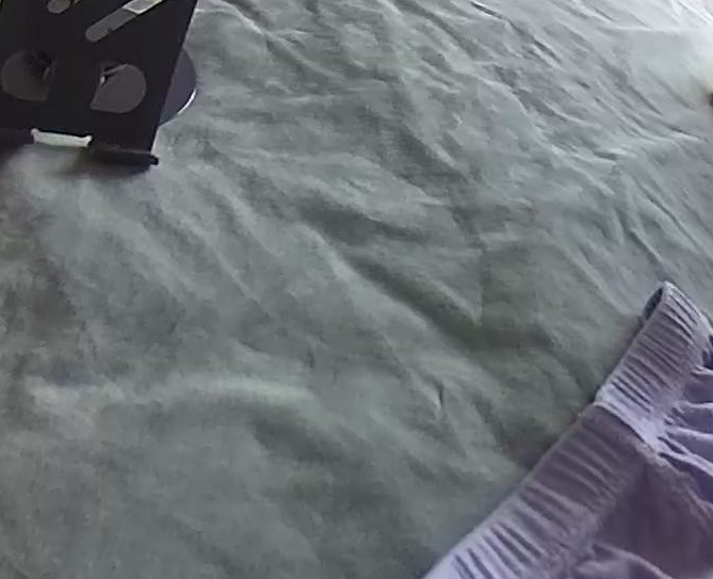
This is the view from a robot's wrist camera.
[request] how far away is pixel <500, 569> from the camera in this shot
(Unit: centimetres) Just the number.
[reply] 17.3
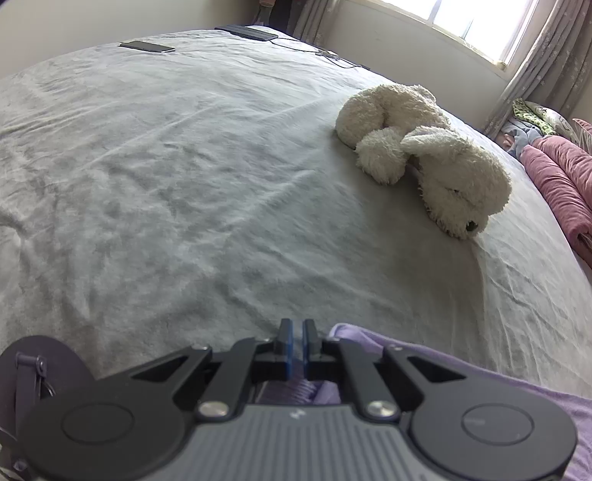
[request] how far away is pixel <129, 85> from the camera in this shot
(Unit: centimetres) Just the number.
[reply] 36.3
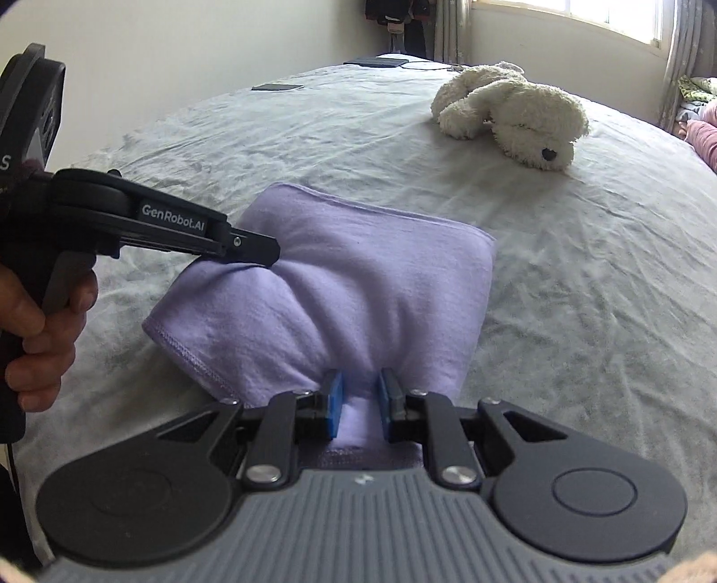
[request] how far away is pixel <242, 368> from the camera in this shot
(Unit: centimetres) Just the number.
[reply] 13.6
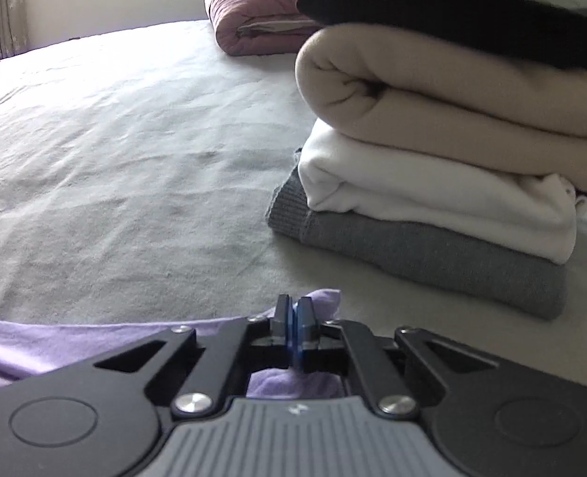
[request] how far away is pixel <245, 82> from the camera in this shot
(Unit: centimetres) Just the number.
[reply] 45.5
